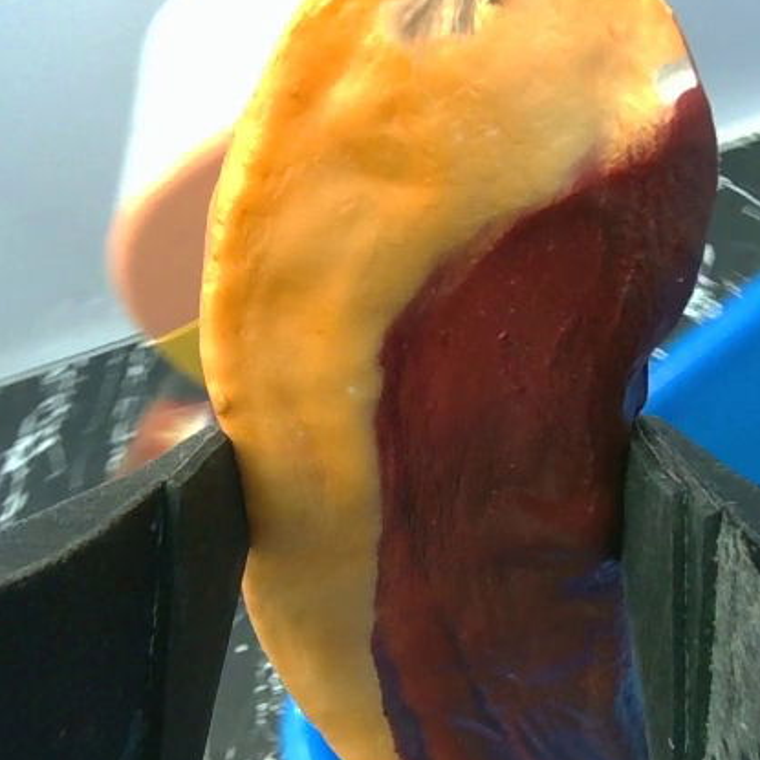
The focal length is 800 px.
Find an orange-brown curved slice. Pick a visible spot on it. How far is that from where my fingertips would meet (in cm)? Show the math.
Where the fingertips would meet: at (438, 428), depth ≈ 14.9 cm
Orange-brown curved slice: at (438, 255), depth ≈ 10.1 cm
Forward = object depth − fingertip depth = 10.1 − 14.9 = -4.8 cm
Right of the fingertips ≈ 0.3 cm
Down from the fingertips ≈ -2.7 cm
Distance = √(forward² + right² + down²) = √((-4.8)² + 0.3² + (-2.7)²) = 5.5 cm
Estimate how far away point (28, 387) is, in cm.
76.6
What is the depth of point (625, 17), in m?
0.10
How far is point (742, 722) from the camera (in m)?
0.08
